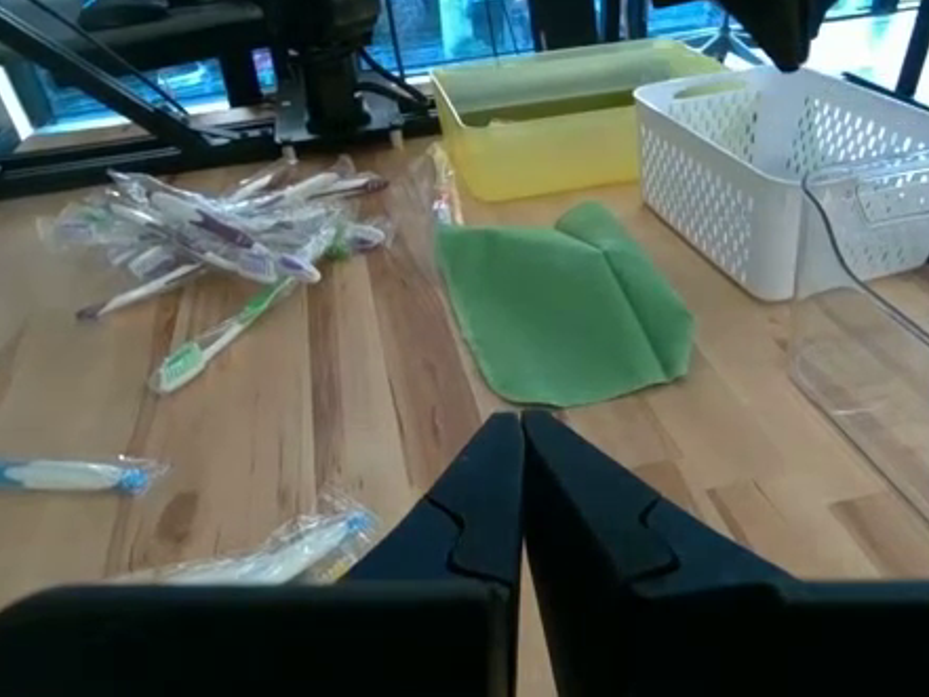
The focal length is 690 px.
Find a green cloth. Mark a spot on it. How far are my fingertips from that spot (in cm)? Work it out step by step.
Where the fingertips would meet: at (531, 435), depth ≈ 10.9 cm
Green cloth: at (567, 316), depth ≈ 40.6 cm
Ahead = object depth - fingertip depth = 40.6 - 10.9 = 29.7 cm
Right of the fingertips ≈ 5.0 cm
Down from the fingertips ≈ -2.0 cm
Straight-line distance = sqrt(ahead^2 + right^2 + down^2) = sqrt(29.7^2 + 5.0^2 + (-2.0)^2) = 30.2 cm
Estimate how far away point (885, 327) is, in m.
0.393
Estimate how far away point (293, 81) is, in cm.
78.2
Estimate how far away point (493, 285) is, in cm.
44.1
